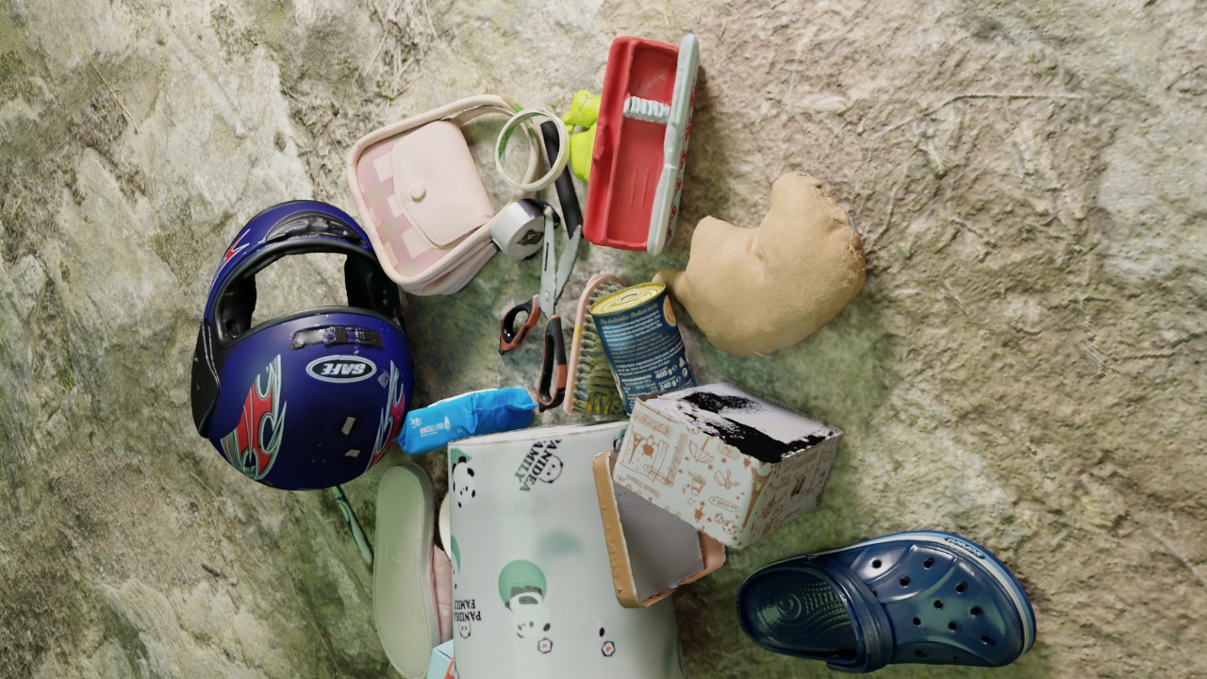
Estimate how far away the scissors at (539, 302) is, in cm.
91.4
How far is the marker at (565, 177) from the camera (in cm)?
92.1
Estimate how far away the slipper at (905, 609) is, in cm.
72.3
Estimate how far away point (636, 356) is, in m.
0.785
